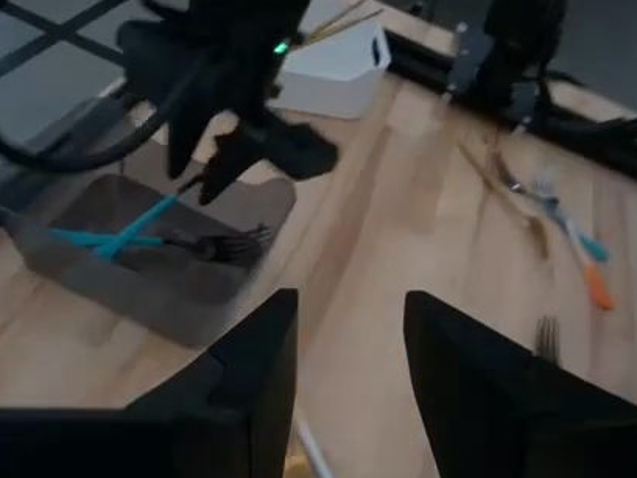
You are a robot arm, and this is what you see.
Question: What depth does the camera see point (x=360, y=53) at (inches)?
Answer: 24.4 inches

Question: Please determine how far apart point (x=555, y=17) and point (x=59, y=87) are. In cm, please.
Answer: 162.5 centimetres

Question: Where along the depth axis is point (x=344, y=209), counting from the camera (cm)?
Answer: 51.6 centimetres

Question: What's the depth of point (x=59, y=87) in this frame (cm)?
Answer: 169.4 centimetres

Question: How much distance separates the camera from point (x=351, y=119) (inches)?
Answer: 23.9 inches

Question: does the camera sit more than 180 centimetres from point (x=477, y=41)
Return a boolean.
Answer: false

